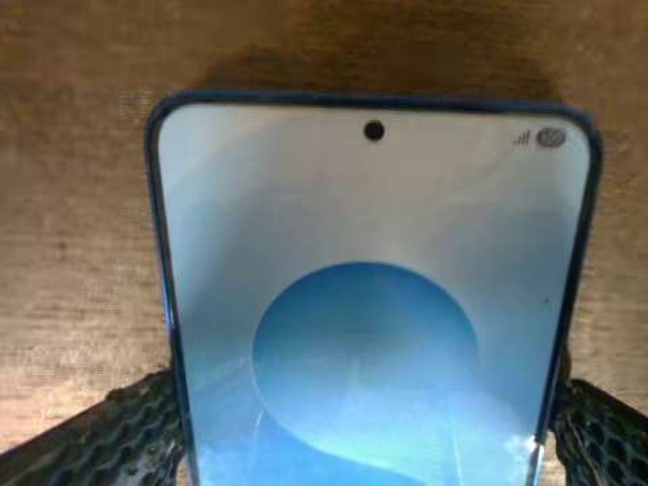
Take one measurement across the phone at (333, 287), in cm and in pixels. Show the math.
Physical size ~ 7.4 cm
Edges: (165, 287), (575, 287)
Size in the image = 575 - 165 = 410 px
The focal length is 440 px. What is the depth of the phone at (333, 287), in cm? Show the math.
Depth = focal length * physical size / size in the image = 440 * 7.4 / 410 = 7.9 cm
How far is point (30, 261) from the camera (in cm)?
8.6
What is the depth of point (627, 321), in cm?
9.1
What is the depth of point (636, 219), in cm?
8.3
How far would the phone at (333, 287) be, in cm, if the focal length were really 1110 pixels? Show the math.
Depth = focal length * physical size / size in the image = 1110 * 7.4 / 410 = 20.0 cm
